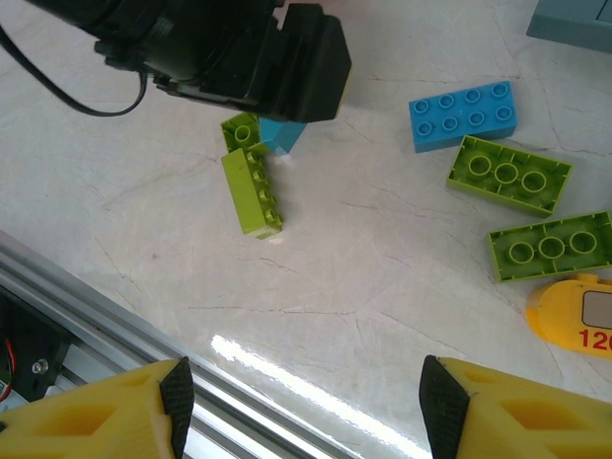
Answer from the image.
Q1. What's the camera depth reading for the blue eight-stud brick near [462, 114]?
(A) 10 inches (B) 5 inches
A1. A

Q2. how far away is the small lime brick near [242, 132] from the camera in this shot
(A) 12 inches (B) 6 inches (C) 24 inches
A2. A

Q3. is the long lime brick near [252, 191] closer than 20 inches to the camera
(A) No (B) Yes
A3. B

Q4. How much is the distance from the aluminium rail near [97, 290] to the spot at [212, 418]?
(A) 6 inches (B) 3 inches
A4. A

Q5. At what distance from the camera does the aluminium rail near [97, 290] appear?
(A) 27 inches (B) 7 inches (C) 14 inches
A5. C

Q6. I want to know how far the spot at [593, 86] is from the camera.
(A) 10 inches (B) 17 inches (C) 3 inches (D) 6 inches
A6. A

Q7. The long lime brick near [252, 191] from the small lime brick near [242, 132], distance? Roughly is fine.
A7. 2 inches.

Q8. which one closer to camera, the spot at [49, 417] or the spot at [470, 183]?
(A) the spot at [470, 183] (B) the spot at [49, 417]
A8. B

